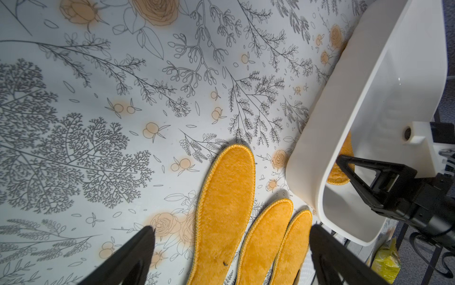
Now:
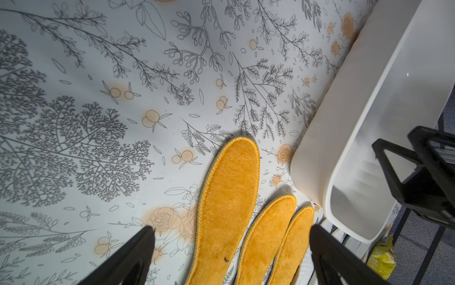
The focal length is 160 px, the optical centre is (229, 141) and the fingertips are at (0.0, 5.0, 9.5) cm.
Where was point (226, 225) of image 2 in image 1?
[224, 230]
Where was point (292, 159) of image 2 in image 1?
[287, 164]
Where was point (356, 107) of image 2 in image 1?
[344, 114]
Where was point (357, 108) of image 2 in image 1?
[344, 114]
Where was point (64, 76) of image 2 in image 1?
[73, 96]
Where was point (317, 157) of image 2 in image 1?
[310, 162]
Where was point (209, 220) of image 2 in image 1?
[207, 224]
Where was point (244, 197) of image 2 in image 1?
[241, 202]
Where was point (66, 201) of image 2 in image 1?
[74, 208]
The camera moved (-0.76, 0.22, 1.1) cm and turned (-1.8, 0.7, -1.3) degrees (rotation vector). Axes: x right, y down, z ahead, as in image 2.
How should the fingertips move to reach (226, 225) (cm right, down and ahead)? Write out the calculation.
Match in image 1: (224, 230)
Lens distortion: small
Corrected for the turn = (224, 230) rotated by (1.8, -0.7, 1.3) degrees = (220, 223)
Disparity in x = 220 − 226 = -6 px, too small to triangulate
Depth by eye ≈ 19.7 cm
Right of the camera ≈ -0.4 cm
Down from the camera ≈ 9.7 cm
From the fingertips = (right, down, depth) − fingertips = (-0.4, 9.7, 19.7) − (0.0, 5.0, 9.5) = (-0.4, 4.7, 10.2) cm
Would the fingertips close on that exact spot? no
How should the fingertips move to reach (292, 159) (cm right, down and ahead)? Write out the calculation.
Match in image 1: (287, 164)
Lens distortion: small
Corrected for the turn = (287, 164) rotated by (1.8, -0.7, 1.3) degrees = (284, 160)
Disparity in x = 284 − 292 = -8 px, too small to triangulate
Depth by eye ≈ 23.0 cm
Right of the camera ≈ 9.0 cm
Down from the camera ≈ 2.4 cm
From the fingertips = (right, down, depth) − fingertips = (9.0, 2.4, 23.0) − (0.0, 5.0, 9.5) = (9.0, -2.6, 13.5) cm
Would the fingertips close on that exact spot? no
